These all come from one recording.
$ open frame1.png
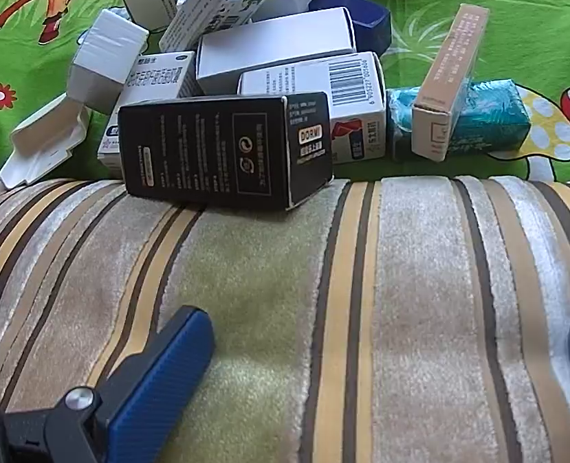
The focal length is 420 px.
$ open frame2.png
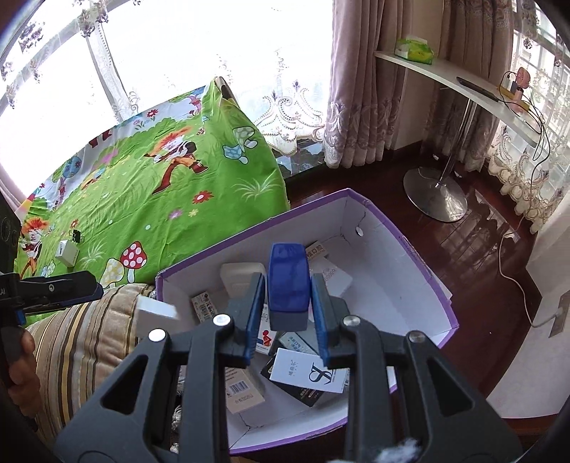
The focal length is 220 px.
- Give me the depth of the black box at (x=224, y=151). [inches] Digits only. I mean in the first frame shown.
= 5.8
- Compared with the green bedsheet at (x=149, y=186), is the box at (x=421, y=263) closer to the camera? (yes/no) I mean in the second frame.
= Yes.
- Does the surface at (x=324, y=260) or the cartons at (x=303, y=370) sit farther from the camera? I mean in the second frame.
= surface at (x=324, y=260)
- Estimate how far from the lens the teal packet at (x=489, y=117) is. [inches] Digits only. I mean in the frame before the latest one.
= 7.1
